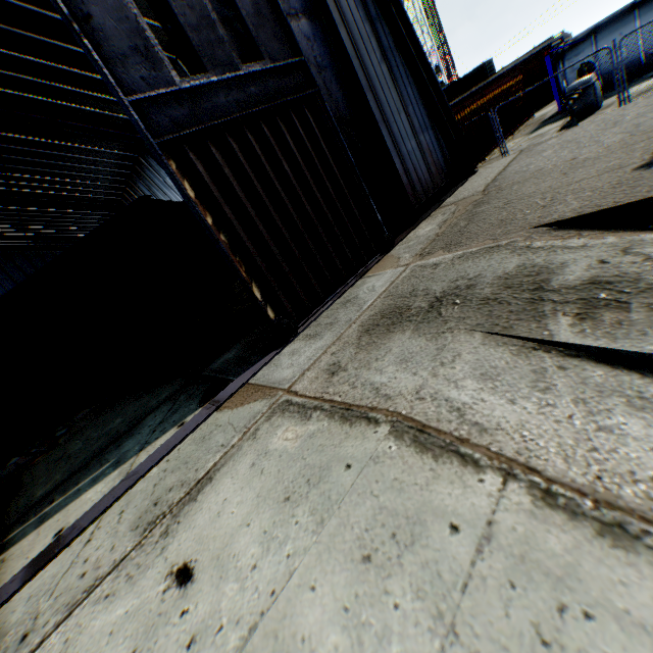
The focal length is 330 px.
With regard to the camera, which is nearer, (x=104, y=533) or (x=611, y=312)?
(x=611, y=312)

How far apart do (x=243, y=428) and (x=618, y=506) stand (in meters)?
4.19

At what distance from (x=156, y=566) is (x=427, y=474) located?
2895mm

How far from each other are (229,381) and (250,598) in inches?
186

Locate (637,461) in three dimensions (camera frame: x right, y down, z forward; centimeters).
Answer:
(236, 103, 248)

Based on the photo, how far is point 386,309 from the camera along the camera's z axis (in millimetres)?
5906

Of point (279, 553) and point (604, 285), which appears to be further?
point (604, 285)

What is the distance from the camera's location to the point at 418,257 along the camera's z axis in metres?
7.48

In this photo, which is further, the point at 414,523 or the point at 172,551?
the point at 172,551

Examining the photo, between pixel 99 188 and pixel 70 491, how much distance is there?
29.8 meters

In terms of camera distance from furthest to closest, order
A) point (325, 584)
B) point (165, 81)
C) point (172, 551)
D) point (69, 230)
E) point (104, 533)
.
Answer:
point (69, 230), point (165, 81), point (104, 533), point (172, 551), point (325, 584)

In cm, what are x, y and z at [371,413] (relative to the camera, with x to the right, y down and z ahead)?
(51, 98, 365)

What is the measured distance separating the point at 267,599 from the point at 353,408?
1958 millimetres

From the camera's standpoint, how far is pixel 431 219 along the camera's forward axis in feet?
32.7

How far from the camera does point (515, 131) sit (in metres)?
20.0

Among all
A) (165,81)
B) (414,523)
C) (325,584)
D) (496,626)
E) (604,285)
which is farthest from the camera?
(165,81)

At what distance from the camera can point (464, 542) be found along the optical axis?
2375 millimetres

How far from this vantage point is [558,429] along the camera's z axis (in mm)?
2840

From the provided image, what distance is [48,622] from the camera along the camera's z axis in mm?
3439

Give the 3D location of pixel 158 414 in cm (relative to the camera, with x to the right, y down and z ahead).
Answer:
(-381, 200, 740)

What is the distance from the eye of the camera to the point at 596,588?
2.01 metres

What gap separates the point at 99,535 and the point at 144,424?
315 centimetres

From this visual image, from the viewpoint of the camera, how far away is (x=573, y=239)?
5.00 meters
